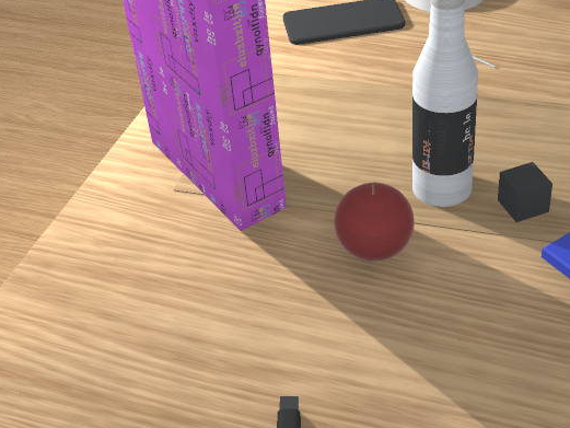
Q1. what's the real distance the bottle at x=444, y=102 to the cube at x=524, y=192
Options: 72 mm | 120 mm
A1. 120 mm

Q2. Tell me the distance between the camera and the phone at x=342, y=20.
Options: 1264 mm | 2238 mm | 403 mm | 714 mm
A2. 1264 mm

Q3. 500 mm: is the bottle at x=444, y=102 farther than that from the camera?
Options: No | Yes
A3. Yes

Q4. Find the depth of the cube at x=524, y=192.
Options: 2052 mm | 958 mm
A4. 958 mm

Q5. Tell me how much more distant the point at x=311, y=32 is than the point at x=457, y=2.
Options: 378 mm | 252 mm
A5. 378 mm

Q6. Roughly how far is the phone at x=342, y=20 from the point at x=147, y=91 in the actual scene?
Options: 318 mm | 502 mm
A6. 318 mm

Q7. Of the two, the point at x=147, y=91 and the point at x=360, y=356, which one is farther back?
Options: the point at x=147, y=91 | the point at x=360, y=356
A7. the point at x=147, y=91

